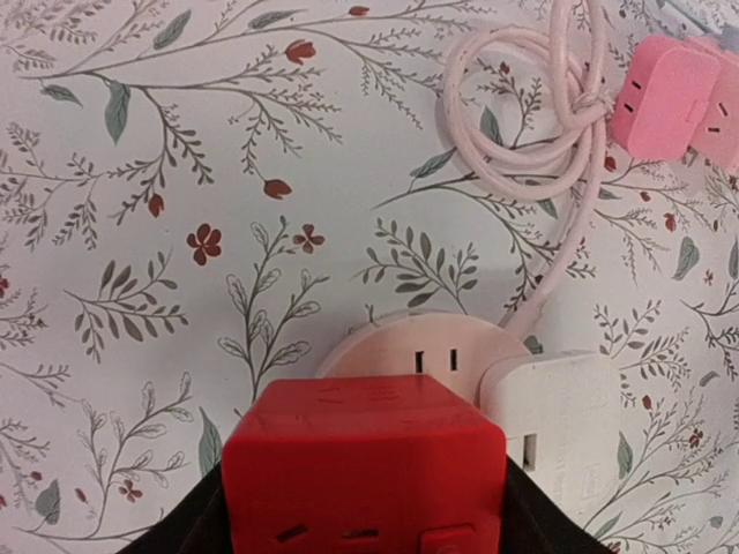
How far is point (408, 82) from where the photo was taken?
177 mm

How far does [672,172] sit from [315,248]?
219 millimetres

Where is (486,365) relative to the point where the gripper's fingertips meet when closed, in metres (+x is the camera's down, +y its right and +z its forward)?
(-0.019, 0.043, 0.042)

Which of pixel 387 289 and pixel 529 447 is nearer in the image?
pixel 529 447

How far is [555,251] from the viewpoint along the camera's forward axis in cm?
17.4

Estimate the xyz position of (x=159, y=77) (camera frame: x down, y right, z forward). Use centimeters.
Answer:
(-9.9, -10.5, 16.6)

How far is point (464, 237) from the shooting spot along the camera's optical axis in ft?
0.56

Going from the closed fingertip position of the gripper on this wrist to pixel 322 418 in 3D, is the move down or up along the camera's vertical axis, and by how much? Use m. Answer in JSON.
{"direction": "up", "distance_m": 0.020}

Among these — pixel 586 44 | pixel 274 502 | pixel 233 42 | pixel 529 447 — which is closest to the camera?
pixel 274 502

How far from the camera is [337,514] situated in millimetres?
68

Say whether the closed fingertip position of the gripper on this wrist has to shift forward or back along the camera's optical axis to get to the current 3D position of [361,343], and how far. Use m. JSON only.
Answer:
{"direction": "forward", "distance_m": 0.038}

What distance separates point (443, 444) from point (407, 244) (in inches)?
4.21

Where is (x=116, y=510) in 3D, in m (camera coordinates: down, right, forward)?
(0.117, -0.122, 0.141)

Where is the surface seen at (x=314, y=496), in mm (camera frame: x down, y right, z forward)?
(44, -10, 68)

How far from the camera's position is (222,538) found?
0.07 m

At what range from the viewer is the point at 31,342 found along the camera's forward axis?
0.15 m

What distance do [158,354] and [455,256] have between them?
0.450 feet

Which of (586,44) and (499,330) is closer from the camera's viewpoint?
(499,330)

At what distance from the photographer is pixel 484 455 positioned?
72 millimetres

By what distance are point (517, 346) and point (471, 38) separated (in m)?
0.16

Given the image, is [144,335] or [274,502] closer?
[274,502]

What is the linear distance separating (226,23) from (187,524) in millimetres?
217

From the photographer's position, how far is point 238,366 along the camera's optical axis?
0.16 metres

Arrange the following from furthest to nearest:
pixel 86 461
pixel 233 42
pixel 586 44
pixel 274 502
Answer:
pixel 586 44 → pixel 233 42 → pixel 86 461 → pixel 274 502

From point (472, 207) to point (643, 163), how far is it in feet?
0.40

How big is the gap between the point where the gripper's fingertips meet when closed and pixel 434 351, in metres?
0.05

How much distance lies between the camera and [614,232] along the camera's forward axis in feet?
0.59
